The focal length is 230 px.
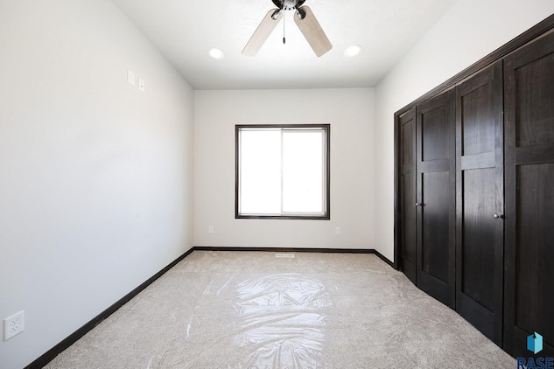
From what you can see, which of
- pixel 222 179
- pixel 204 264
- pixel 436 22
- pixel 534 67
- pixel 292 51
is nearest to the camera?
pixel 534 67

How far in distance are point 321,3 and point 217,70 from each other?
1706 millimetres

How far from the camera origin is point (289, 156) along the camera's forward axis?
3.96 metres

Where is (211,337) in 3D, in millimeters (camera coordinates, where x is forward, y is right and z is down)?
(1705, -483, 1123)

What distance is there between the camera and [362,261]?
3435 millimetres

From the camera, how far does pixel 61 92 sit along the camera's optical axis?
5.12 ft

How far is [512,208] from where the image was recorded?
1498 mm

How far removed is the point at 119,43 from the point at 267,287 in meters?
2.79

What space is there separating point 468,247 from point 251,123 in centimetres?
322

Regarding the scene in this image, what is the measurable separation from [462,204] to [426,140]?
30.6 inches

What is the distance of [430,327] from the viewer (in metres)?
1.82

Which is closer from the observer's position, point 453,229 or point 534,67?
point 534,67

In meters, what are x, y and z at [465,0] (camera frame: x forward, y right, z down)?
(1.87, 1.50, -1.47)

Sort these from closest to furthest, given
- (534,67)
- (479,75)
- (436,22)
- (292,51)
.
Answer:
(534,67), (479,75), (436,22), (292,51)

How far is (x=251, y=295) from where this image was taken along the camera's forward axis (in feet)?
7.68

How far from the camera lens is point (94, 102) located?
72.0 inches

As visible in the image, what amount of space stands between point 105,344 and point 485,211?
2893 millimetres

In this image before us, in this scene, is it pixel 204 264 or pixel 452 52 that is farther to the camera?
pixel 204 264

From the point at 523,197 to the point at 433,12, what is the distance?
1.75 m

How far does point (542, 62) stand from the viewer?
134cm

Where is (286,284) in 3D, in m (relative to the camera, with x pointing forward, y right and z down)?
(2.60, 0.11, 1.12)

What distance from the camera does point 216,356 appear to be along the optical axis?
1.51 metres

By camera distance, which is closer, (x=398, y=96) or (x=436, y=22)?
(x=436, y=22)
